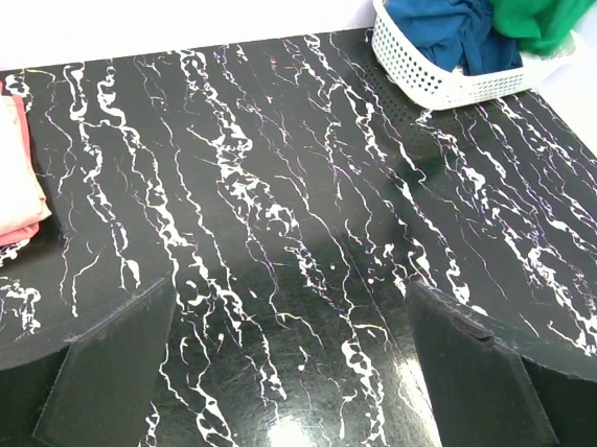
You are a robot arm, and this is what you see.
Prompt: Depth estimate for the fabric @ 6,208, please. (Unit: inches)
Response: approx. 15.7 inches

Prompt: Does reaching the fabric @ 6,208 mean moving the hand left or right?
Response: left

